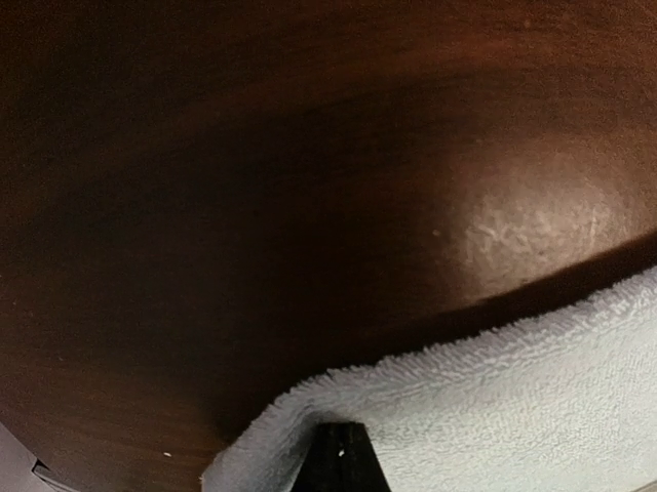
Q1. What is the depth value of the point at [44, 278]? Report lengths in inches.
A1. 3 in, roughly.

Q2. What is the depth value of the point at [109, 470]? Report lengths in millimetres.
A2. Approximately 148 mm.

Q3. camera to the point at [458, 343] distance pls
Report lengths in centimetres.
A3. Its depth is about 7 cm.

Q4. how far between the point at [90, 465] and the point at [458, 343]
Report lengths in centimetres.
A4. It's about 23 cm.

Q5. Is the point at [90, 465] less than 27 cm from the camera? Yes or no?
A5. Yes

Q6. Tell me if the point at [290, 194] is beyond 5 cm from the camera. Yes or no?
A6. Yes

